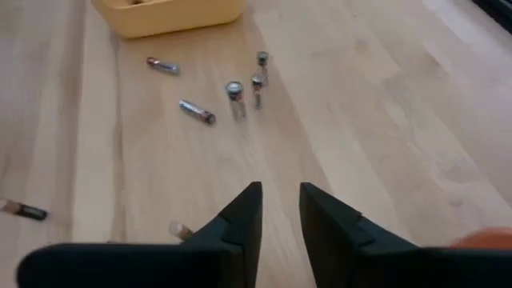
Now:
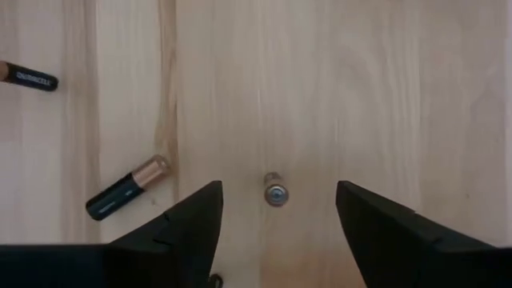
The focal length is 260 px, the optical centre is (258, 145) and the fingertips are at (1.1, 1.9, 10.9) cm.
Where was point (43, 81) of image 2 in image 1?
[38, 212]
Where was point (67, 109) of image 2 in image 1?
[51, 233]
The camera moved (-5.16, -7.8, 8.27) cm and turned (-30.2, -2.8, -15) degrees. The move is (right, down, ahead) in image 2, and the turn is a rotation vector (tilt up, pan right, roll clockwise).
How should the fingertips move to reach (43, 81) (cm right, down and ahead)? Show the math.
In image 1: (38, 212)
Lens distortion: small
Without the rotation = (38, 212) rotated by (30.2, 2.8, 15) degrees = (54, 13)
Shift in y = 13 - 81 = -68 px
Pixels from centre = 13 - 145 = -132 px
Depth = (focal length · move down - pixels from centre · move ahead) / shift = (260 · (-7.8) - (-132) · 8.27) / (-68) = (-2028 - (-1091.64)) / (-68) = -936.36 / (-68) = 13.8 cm
Right of the camera ≈ -11.6 cm
Down from the camera ≈ -3.5 cm
From the fingertips = (right, down, depth) - fingertips = (-11.6, -3.5, 13.8) - (1.1, 1.9, 10.9) = (-12.7, -5.4, 2.9) cm
Between the fingers? no
